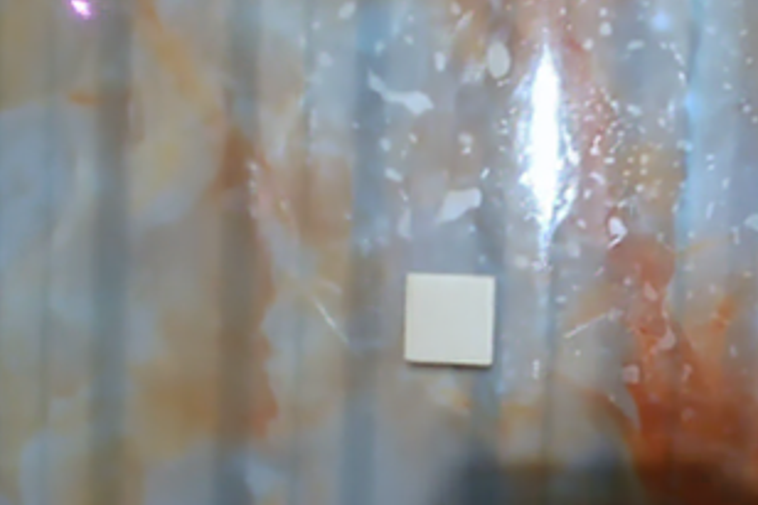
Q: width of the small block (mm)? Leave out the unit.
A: 29
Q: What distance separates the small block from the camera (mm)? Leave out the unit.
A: 372
